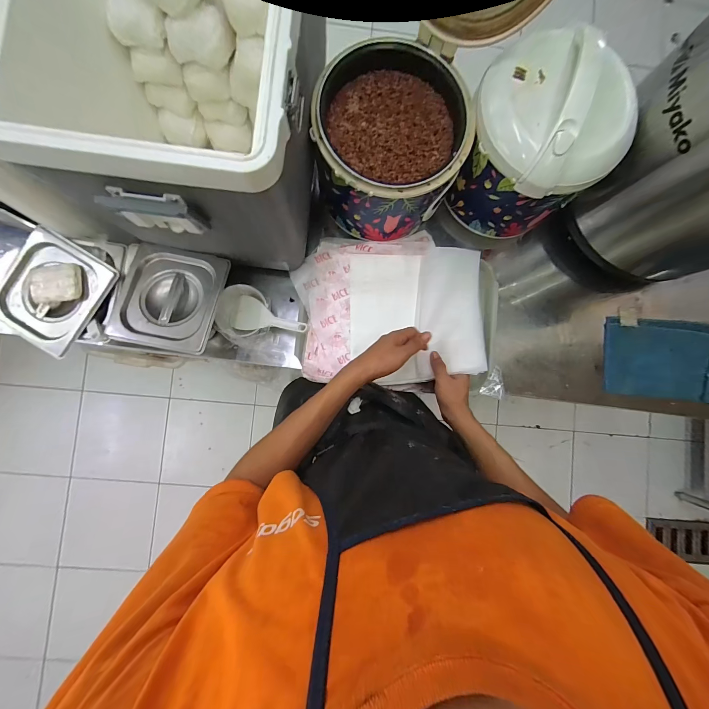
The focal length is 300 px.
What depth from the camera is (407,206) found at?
1.624 ft

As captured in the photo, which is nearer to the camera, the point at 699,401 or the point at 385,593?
the point at 385,593

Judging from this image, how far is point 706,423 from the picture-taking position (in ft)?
4.65

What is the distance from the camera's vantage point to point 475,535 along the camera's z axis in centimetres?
18.9

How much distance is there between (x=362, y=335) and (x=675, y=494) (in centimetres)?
199.9

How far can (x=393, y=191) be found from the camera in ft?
1.53

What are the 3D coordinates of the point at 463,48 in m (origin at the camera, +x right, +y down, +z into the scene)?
(0.168, -0.473, 0.463)

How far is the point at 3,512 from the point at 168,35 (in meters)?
2.23

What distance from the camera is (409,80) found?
0.50 meters

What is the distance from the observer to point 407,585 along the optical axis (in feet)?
0.56

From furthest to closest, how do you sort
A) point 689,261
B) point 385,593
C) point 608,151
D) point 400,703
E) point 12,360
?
point 12,360 → point 689,261 → point 608,151 → point 385,593 → point 400,703

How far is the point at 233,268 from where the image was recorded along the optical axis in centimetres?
61.2

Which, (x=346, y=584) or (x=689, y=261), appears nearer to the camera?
(x=346, y=584)

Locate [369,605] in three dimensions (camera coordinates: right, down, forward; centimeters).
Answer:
(0.8, 13.6, 16.3)

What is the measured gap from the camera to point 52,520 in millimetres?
1474

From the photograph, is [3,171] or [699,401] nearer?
[3,171]

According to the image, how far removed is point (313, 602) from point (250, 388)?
4.630ft

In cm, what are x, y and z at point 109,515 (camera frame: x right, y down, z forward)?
(-122.3, 80.3, 149.6)

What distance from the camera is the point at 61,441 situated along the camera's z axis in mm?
1481

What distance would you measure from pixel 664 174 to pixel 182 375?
1747 millimetres

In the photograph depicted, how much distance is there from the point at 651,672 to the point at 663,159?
2.395 feet

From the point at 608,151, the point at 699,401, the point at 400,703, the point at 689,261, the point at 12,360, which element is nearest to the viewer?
the point at 400,703

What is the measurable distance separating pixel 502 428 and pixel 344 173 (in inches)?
61.64
